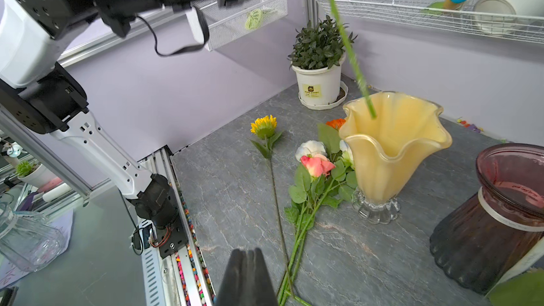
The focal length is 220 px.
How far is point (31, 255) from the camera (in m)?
0.57
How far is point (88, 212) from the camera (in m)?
0.70
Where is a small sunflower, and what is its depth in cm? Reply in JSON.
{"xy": [264, 127], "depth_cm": 67.6}
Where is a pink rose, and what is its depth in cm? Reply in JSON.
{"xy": [318, 165], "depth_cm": 51.1}
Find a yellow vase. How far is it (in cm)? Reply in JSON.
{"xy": [391, 142], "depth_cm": 36.9}
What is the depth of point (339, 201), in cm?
49.5
